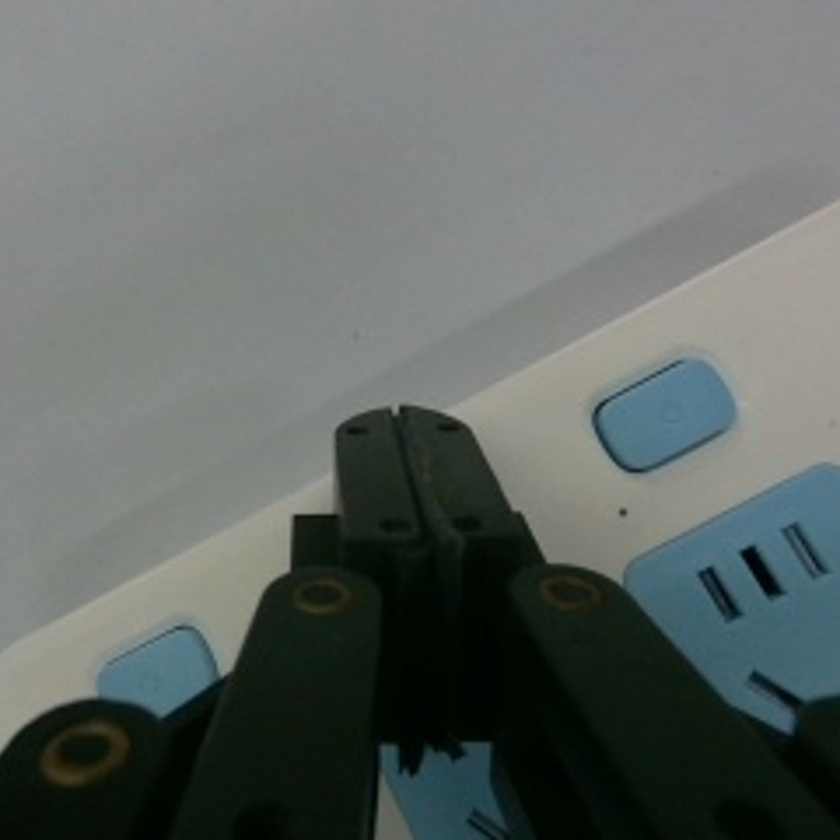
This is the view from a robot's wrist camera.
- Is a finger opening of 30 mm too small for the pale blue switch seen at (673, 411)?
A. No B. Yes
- A
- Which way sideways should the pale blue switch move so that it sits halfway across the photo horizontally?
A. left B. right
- A
